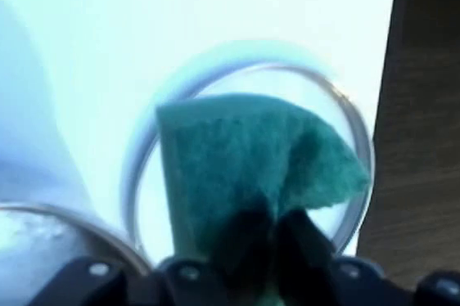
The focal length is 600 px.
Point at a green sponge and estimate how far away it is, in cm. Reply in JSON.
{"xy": [251, 150], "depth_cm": 15.7}
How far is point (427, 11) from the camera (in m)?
1.157
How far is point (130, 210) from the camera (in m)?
0.361
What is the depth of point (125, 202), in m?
0.358
